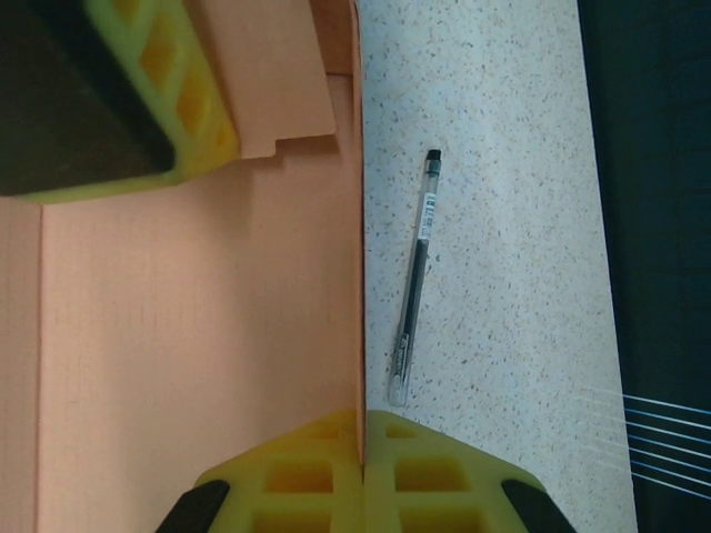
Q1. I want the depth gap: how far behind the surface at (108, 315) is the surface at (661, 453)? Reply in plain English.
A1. Compared with the surface at (108, 315), the surface at (661, 453) is farther from the lens by 363 mm.

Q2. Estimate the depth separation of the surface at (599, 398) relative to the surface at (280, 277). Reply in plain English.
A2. The surface at (599, 398) is more remote from the camera than the surface at (280, 277) by 302 mm.

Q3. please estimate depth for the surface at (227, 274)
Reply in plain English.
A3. The surface at (227, 274) has a depth from the camera of 128 mm.

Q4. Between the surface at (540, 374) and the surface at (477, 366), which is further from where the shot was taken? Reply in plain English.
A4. Comparing the surface at (540, 374) and the surface at (477, 366), the more distant object is the surface at (540, 374).

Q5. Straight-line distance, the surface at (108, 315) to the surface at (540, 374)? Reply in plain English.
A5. A straight line from the surface at (108, 315) to the surface at (540, 374) would be 319 mm long.

